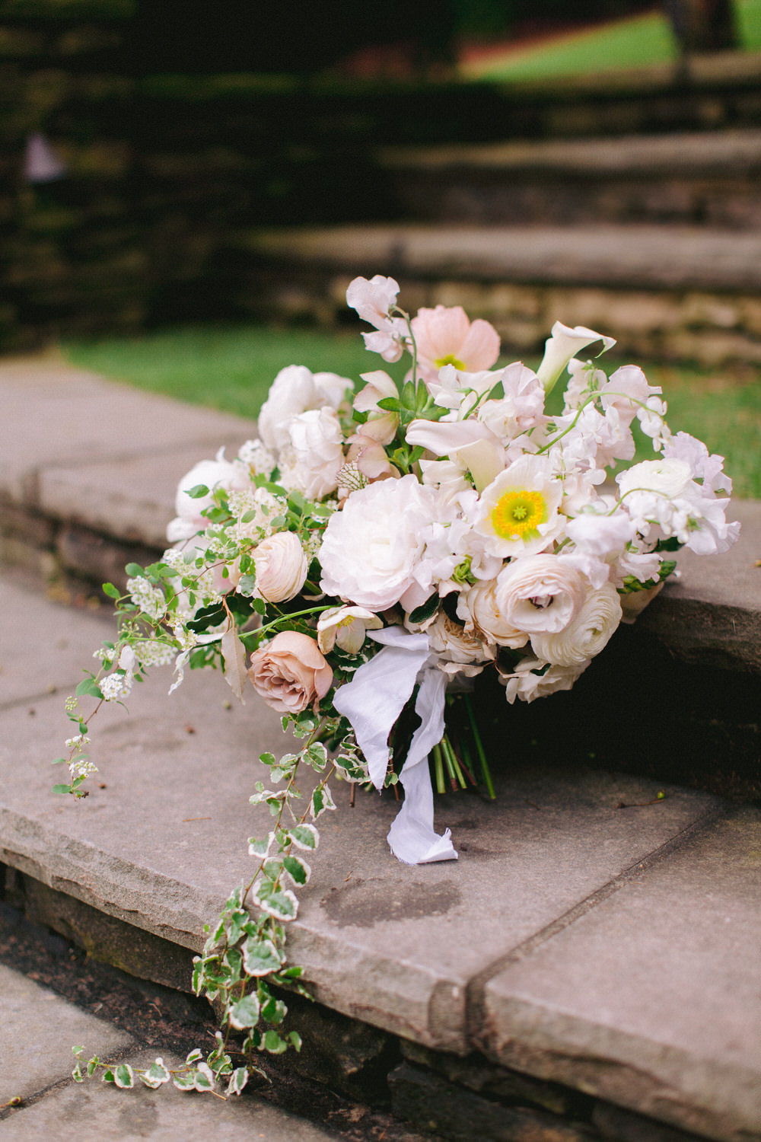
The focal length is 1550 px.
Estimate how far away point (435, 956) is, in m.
0.93
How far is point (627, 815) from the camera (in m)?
1.10
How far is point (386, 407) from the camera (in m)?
1.05
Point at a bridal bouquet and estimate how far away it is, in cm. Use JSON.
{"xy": [405, 578], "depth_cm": 99.4}
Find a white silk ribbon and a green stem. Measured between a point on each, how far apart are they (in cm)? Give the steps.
White silk ribbon: at (379, 721), depth ≈ 101.3 cm
Green stem: at (479, 748), depth ≈ 111.2 cm
Gap across the image ≈ 7.8 cm
Depth gap = 111.2 − 101.3 = 9.9 cm
Total distance = √(gap across the image² + depth gap²) = √(7.8² + 9.9²) = 12.6 cm
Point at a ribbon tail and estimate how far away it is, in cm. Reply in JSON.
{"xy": [418, 783], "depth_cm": 105.6}
